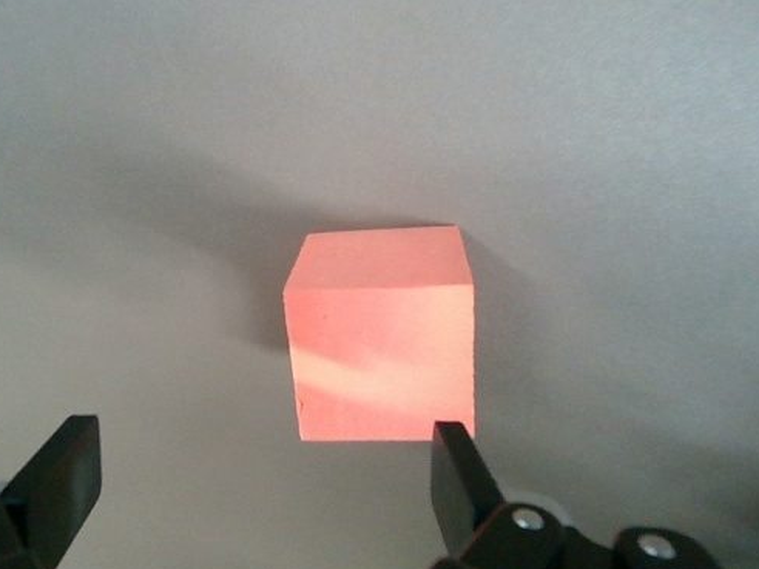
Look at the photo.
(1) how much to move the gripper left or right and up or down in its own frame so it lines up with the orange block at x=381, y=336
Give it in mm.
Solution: Move the gripper 36 mm to the right and 23 mm up.
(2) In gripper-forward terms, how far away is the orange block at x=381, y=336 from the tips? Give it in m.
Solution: 0.034 m more.
